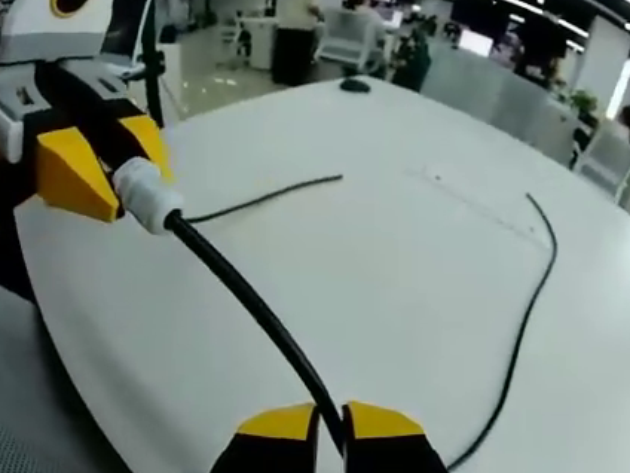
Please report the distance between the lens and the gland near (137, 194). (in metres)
0.103 metres
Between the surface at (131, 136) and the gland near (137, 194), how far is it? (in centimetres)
4.3 centimetres
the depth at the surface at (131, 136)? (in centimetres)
12.4 centimetres
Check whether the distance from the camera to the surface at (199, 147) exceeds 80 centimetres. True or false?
false
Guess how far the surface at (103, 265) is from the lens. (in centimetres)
31.0 centimetres
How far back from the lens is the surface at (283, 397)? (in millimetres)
234 millimetres
